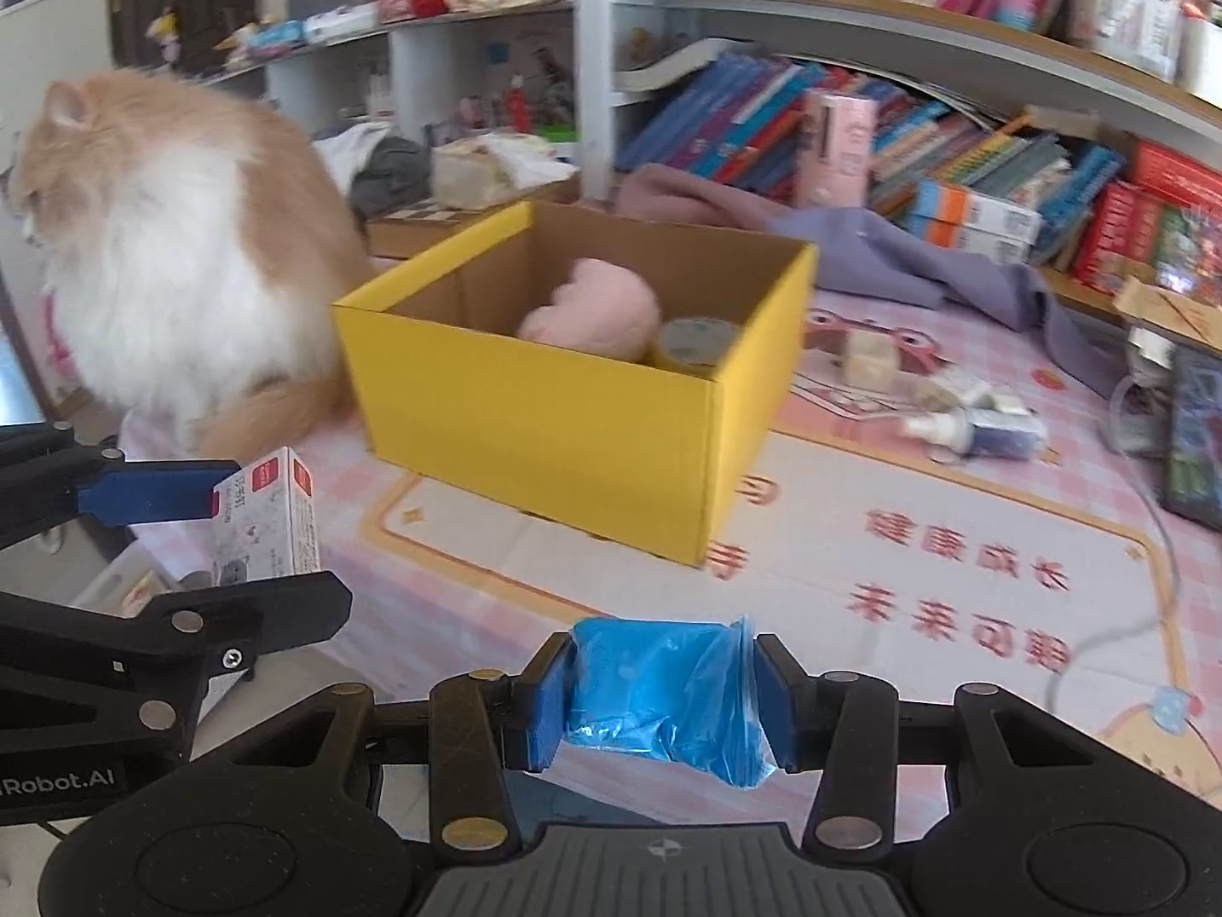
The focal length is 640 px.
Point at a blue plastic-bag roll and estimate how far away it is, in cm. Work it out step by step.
Location: (655, 689)
Endpoints: (668, 622), (668, 761)
Apparent size = 761 - 622 = 139 px
Real size ≈ 3.0 cm
Distance = focal length × real size / apparent size = 640 × 3.0 / 139 = 13.8 cm
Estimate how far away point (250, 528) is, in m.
0.148
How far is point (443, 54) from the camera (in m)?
0.870
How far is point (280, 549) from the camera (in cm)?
14.3
